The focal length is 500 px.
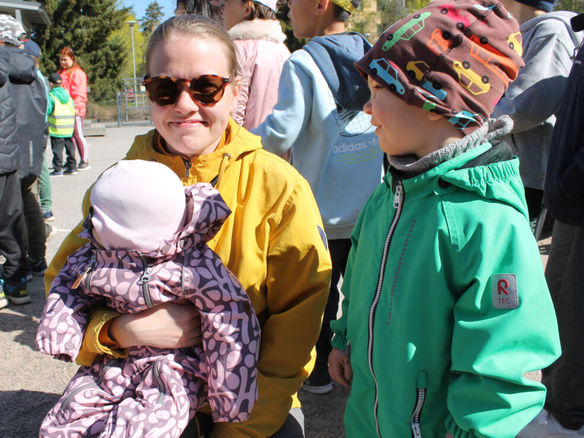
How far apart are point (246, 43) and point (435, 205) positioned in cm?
235

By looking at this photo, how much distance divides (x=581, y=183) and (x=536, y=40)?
884 millimetres

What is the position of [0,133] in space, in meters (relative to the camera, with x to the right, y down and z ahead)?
(-2.28, -0.67, 3.92)

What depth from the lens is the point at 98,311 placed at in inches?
64.3

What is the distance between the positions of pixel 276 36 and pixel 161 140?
181 cm

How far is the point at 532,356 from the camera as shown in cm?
123

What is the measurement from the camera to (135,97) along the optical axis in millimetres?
26710

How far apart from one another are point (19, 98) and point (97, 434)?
13.0ft

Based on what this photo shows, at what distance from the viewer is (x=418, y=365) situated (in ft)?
4.52

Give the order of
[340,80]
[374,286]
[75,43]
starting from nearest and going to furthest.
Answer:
[374,286] → [340,80] → [75,43]

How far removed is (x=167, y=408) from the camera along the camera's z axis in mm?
1440

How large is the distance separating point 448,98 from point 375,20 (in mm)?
33118

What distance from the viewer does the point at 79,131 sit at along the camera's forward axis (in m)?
10.0

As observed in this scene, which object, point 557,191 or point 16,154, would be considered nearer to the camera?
point 557,191

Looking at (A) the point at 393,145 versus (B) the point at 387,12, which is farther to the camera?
(B) the point at 387,12

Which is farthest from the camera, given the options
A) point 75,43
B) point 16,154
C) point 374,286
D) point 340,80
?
point 75,43

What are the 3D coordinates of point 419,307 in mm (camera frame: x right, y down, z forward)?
(351, 242, 1380)

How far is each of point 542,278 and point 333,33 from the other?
208 centimetres

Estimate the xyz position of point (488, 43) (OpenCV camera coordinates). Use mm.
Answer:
(540, -483, 1383)

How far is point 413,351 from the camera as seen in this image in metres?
1.38

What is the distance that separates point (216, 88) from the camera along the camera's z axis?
175 cm

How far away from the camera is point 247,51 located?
332cm

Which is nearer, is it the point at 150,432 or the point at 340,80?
the point at 150,432
